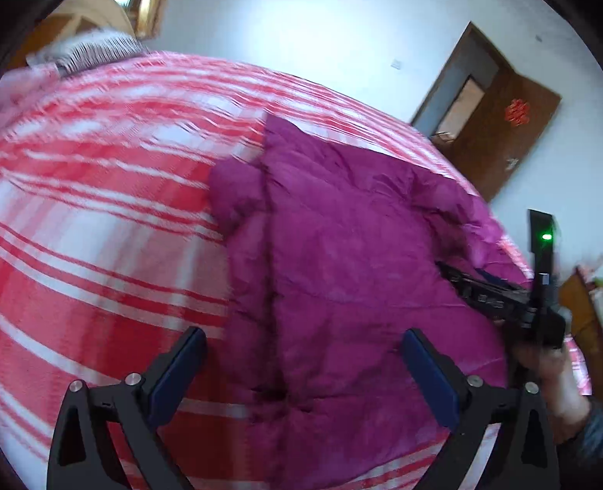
Of the spot at pixel (308, 363) and the spot at pixel (295, 92), the camera is closer to the spot at pixel (308, 363).
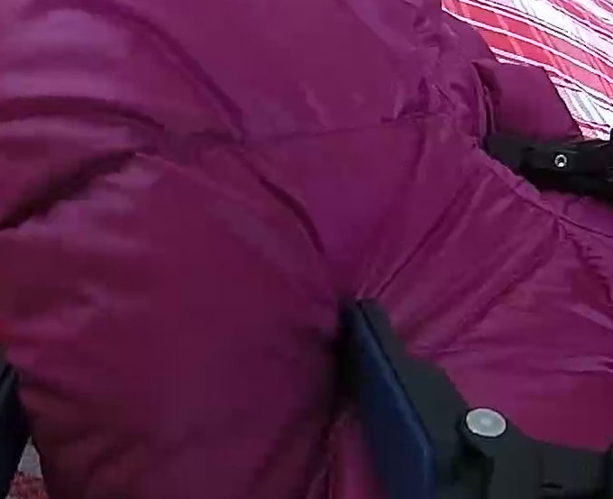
Of the spot at pixel (608, 201) and the spot at pixel (602, 374), the camera is closer to the spot at pixel (602, 374).
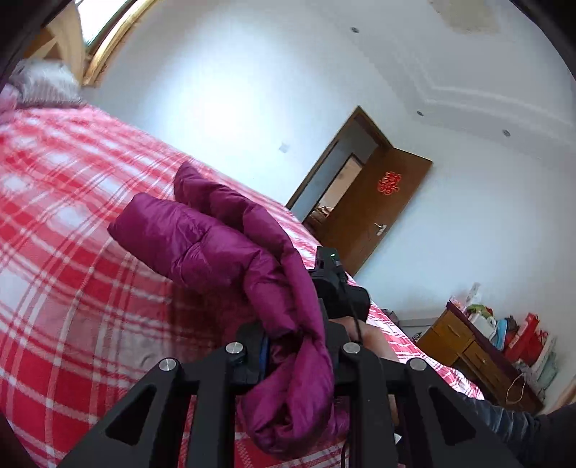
Of the spot at pixel (324, 60) and the spot at pixel (199, 317), the camera is closer to the spot at pixel (199, 317).
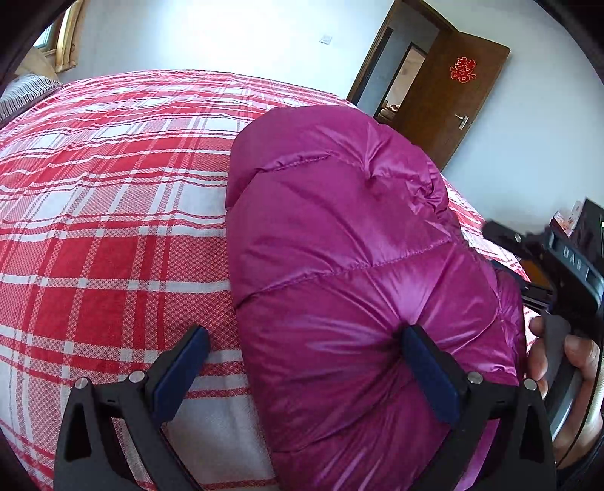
Of the spot at pixel (108, 223) and the brown door at (453, 94), the camera is closer to the spot at pixel (108, 223).
